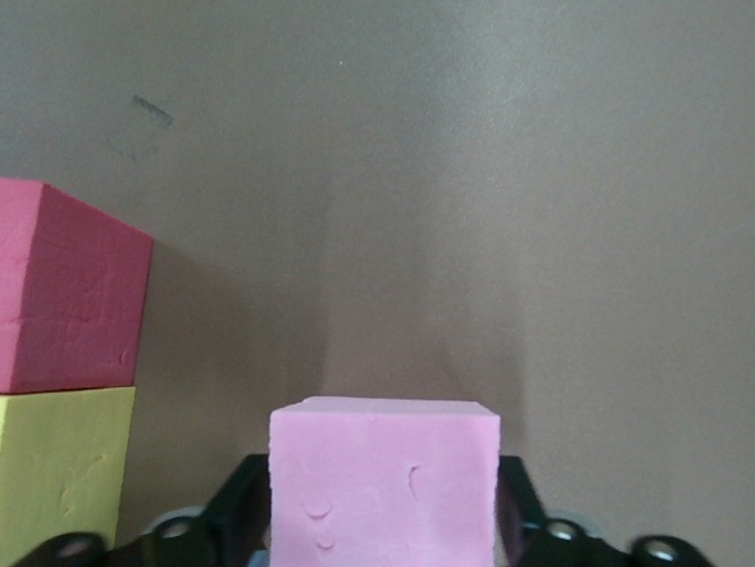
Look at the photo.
Query: Which direction and how far sideways to align the fingertips with the yellow cube located at (62,467)?
a. right 9.7 cm b. left 9.7 cm
Result: b
Query: Measure how far the pink cube located at (383,499) is from the gripper's fingertips.
a. 1.7 cm b. 3.7 cm c. 8.1 cm
Result: b
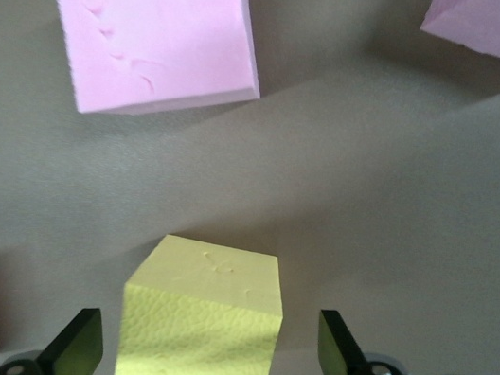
Query: Measure how far the pale yellow block located at (203,330) is from the gripper's fingertips.
a. 6.8 cm b. 3.1 cm c. 1.4 cm
Result: b
